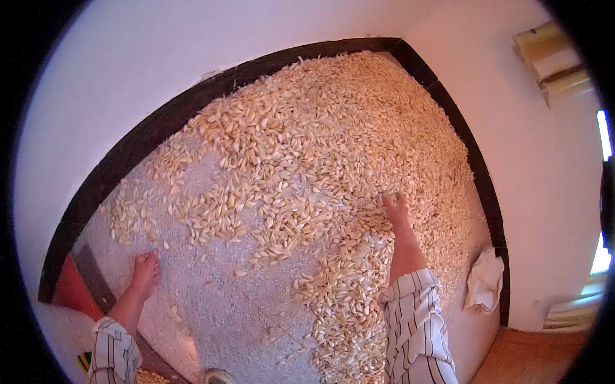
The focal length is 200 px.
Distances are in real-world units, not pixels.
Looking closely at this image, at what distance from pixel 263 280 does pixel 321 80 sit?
0.614 metres

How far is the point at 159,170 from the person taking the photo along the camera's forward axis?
1.213 feet

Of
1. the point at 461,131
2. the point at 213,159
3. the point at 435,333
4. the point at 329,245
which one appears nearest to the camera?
the point at 435,333

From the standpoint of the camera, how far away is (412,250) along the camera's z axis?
0.358 metres

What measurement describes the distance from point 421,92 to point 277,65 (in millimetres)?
706

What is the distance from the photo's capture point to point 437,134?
69.4cm

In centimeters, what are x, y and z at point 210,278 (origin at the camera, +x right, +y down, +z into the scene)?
(-24.7, 17.3, 39.3)

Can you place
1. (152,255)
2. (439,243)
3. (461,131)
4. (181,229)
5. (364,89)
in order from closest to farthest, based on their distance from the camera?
(152,255)
(181,229)
(364,89)
(439,243)
(461,131)

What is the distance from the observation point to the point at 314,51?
489 mm

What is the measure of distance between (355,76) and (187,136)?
23.43 inches

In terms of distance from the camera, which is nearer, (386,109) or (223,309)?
(223,309)

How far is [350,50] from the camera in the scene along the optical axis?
22.97 inches

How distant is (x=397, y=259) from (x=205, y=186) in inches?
18.14

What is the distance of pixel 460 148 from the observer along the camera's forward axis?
808 millimetres

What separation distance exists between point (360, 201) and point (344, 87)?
0.377 metres

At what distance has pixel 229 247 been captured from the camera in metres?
0.420

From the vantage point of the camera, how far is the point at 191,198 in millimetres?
398

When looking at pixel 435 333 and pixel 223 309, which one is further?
pixel 223 309

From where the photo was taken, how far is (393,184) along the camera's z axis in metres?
0.574

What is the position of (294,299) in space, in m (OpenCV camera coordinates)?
(-0.055, 0.241, 0.459)

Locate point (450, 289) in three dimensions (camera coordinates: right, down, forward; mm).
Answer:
(618, 389, 684)

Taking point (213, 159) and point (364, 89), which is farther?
point (364, 89)

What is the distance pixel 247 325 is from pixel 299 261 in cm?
22.2
